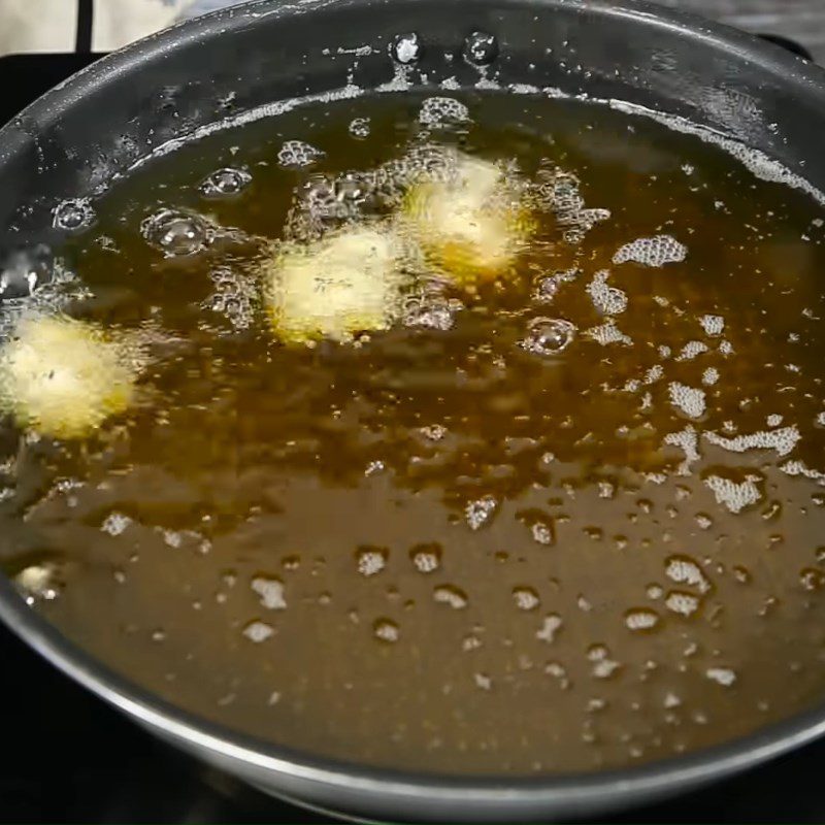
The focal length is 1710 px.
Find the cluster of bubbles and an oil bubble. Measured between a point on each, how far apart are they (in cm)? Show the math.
Cluster of bubbles: at (652, 252), depth ≈ 52.2 cm
Oil bubble: at (176, 233), depth ≈ 51.9 cm
Offset in the image plane ≈ 14.5 cm
Depth offset = 52.2 − 51.9 = 0.3 cm
Total distance = √(offset in the image plane² + depth offset²) = √(14.5² + 0.3²) = 14.5 cm
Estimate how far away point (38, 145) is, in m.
0.504
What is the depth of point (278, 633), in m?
0.434
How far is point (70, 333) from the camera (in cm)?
49.3
